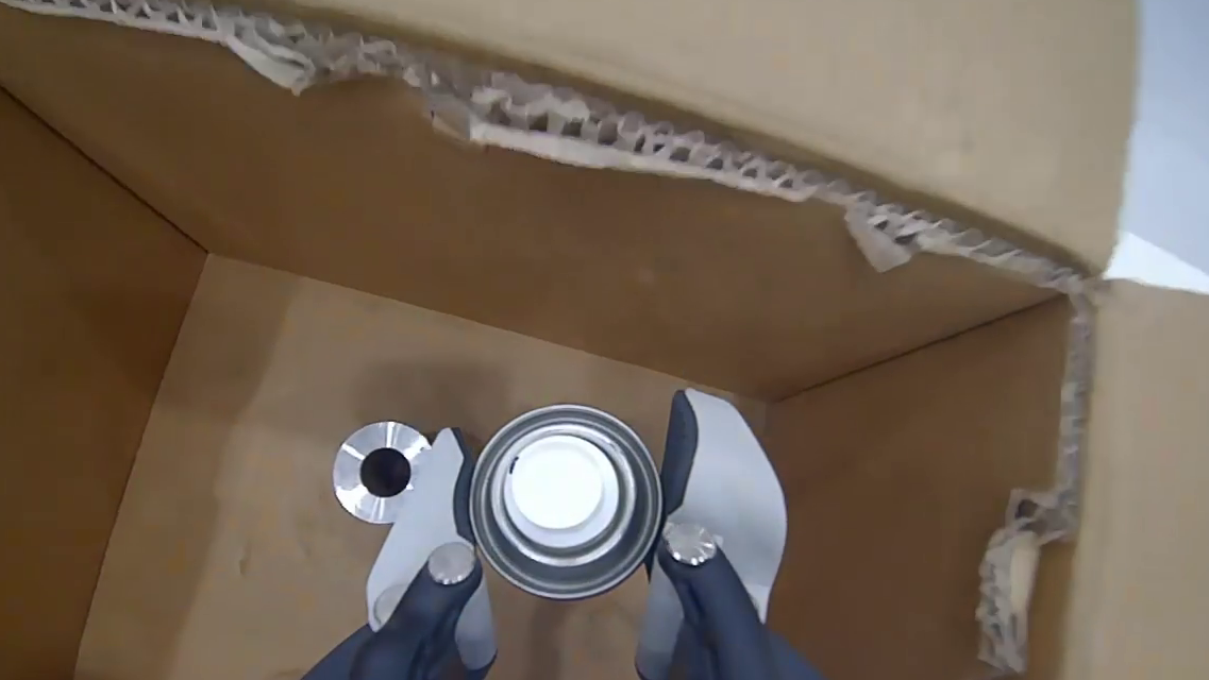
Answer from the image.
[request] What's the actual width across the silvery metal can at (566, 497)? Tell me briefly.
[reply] Approximately 35 millimetres.
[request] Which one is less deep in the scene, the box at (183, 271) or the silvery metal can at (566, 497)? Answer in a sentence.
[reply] It looks like the silvery metal can is nearer.
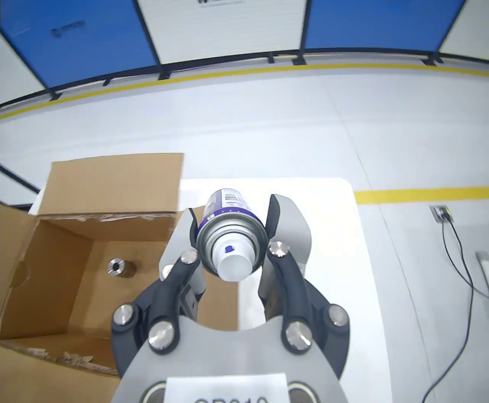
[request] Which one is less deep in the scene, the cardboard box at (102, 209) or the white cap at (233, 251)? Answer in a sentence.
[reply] It looks like the white cap is nearer.
